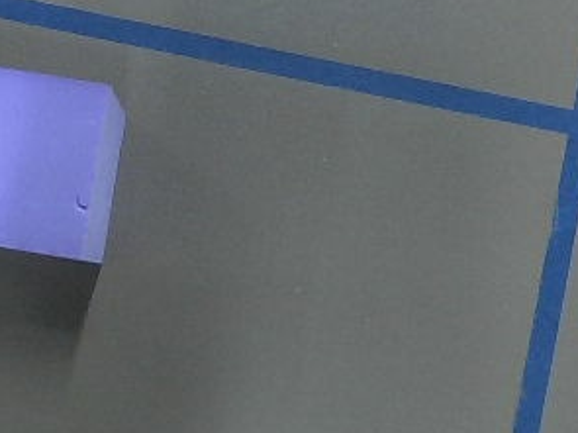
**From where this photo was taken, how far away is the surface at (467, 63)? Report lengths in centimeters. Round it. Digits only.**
38

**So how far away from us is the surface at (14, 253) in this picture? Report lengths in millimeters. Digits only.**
353

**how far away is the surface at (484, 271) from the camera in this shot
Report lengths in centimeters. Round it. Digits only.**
37

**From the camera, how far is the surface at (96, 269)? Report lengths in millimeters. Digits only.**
356

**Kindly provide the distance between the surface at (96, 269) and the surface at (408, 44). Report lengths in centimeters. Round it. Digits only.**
16

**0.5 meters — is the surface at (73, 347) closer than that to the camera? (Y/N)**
Y

